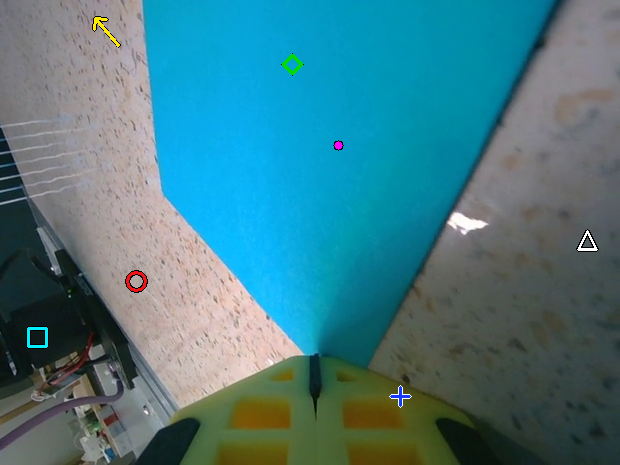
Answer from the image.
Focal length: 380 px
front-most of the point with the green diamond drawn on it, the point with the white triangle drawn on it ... the point with the white triangle drawn on it
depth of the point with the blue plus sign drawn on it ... 2.7 inches
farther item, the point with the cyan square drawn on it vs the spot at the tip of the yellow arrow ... the point with the cyan square drawn on it
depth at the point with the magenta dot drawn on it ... 2.6 inches
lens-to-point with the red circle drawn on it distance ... 8.6 inches
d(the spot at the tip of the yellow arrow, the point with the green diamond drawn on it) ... 4.0 inches
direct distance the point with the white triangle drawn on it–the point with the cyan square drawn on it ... 17.1 inches
